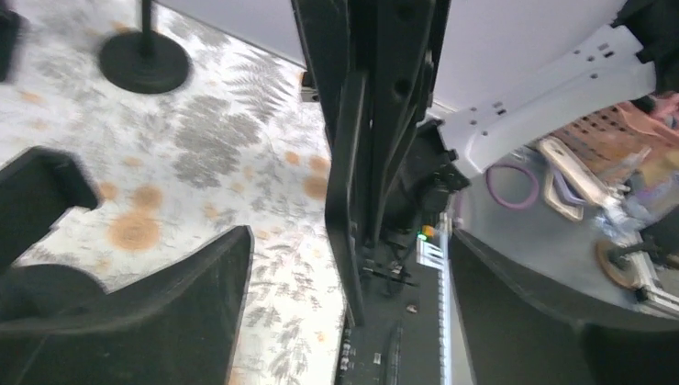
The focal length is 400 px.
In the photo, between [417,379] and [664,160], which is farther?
[664,160]

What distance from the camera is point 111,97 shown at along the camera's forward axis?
0.490 m

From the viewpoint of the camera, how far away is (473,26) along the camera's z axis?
0.654 metres

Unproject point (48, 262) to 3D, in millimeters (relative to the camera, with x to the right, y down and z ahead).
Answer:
(-262, 63, 365)

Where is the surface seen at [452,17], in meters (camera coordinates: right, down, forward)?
(0.192, -0.294, 0.649)

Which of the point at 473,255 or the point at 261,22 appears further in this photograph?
the point at 261,22

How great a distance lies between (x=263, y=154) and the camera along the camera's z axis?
0.529 m

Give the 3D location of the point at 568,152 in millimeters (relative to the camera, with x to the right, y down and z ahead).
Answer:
(466, -82, 774)

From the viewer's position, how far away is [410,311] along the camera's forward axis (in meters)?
0.468

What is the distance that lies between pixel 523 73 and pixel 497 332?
2.354ft

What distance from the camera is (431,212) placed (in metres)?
0.467

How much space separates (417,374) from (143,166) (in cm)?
38.2

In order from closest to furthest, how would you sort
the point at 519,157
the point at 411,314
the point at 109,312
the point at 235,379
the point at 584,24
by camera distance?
the point at 109,312 < the point at 235,379 < the point at 411,314 < the point at 584,24 < the point at 519,157

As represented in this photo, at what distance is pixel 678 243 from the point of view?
566 mm

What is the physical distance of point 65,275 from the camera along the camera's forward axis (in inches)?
13.86

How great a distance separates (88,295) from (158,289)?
1.045ft

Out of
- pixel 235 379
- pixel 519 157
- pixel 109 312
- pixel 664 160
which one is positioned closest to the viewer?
pixel 109 312

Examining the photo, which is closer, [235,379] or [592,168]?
[235,379]

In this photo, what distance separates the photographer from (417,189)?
1.464 ft

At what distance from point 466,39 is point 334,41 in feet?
1.933

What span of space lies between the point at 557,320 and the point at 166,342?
7.6cm

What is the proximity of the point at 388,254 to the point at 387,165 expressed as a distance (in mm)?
324

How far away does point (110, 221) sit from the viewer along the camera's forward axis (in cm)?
40.5
